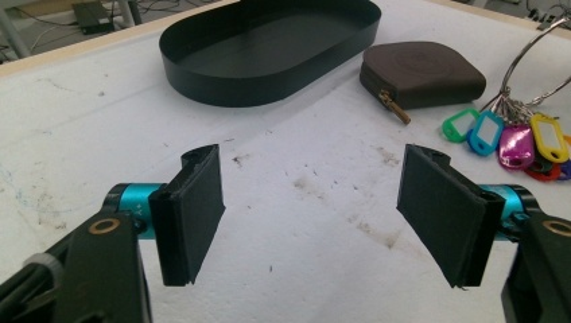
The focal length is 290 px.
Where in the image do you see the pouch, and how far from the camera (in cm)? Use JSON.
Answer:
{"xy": [423, 74], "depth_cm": 27.1}

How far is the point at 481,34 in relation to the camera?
0.41 metres

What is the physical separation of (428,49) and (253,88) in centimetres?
19.5

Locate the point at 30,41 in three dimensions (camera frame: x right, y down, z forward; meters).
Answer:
(-1.427, -0.675, 1.623)

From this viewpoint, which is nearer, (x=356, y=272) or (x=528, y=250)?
(x=528, y=250)

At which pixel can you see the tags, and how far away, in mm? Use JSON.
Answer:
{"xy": [512, 137], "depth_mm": 233}

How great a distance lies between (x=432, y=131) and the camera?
25.4 centimetres

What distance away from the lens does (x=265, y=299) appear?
0.496 ft

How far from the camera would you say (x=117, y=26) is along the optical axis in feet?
5.74

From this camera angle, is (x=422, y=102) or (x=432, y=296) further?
(x=422, y=102)

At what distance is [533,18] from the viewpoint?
2267 millimetres

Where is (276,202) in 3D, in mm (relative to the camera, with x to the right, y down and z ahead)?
(-6, 27, 195)

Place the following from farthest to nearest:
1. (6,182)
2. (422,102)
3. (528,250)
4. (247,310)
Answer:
(422,102) > (6,182) > (247,310) > (528,250)

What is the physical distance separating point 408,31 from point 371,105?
0.672 feet

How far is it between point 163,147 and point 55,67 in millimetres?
183

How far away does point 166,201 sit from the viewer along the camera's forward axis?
73 millimetres

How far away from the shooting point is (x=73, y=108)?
0.25m

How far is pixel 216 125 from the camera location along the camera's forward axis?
0.24 metres

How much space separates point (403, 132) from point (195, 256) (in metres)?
0.22

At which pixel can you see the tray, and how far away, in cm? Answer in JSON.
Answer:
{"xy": [270, 46], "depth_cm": 35.1}
